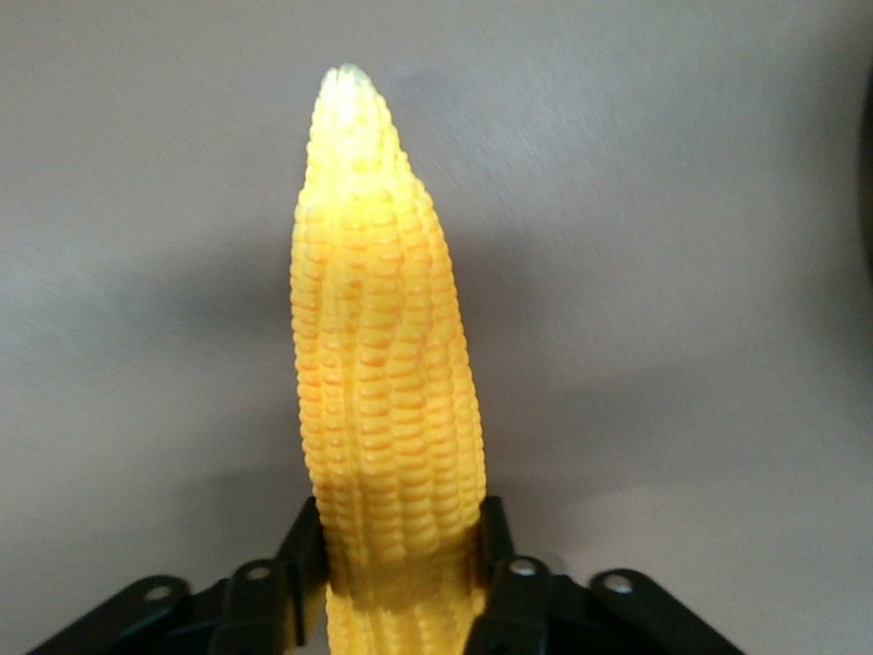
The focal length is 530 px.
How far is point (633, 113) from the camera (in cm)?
14.7
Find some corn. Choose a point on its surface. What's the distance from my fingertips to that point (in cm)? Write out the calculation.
Where the fingertips would meet: at (405, 521), depth ~ 16.4 cm
Corn: at (389, 408), depth ~ 12.9 cm
Ahead = object depth - fingertip depth = 12.9 - 16.4 = -3.5 cm
Right of the fingertips ~ -0.2 cm
Down from the fingertips ~ -4.0 cm
Straight-line distance = sqrt(ahead**2 + right**2 + down**2) = sqrt((-3.5)**2 + (-0.2)**2 + (-4.0)**2) = 5.3 cm
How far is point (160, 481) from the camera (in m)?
0.168
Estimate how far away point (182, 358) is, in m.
0.160
